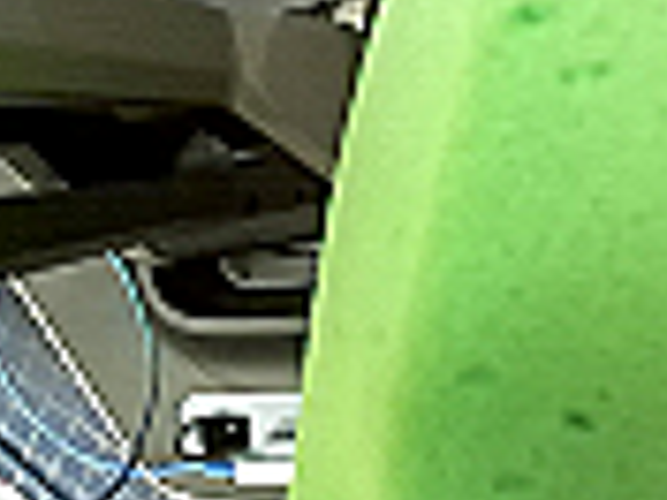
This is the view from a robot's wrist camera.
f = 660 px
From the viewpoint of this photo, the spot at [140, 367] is 18.3 in away.
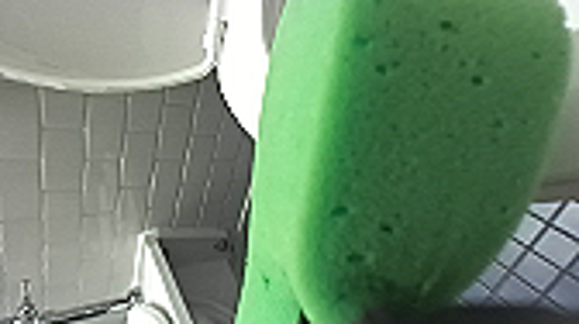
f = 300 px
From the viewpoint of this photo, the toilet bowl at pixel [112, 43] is 15.1 in away.
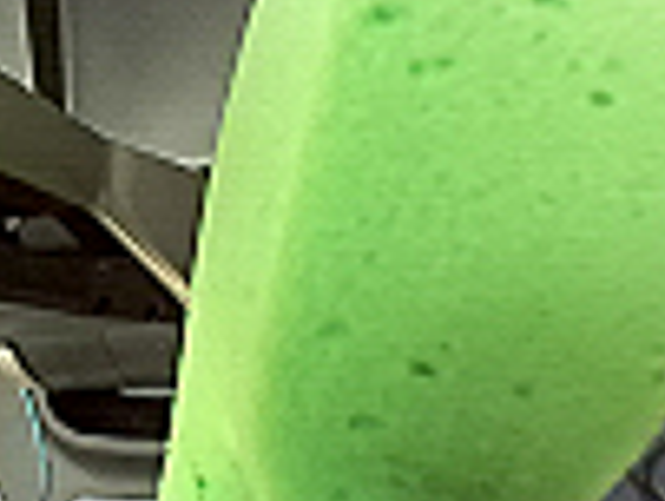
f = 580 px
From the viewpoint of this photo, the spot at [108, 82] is 16.8 in away.
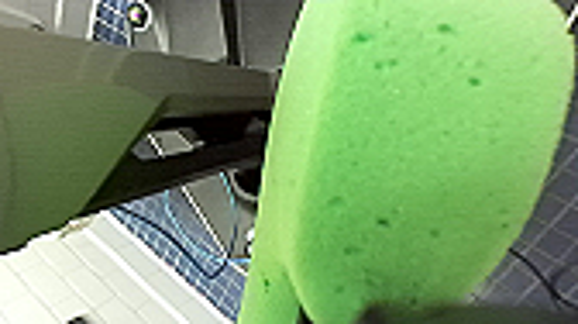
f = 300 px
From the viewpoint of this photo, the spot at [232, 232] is 19.6 in away.
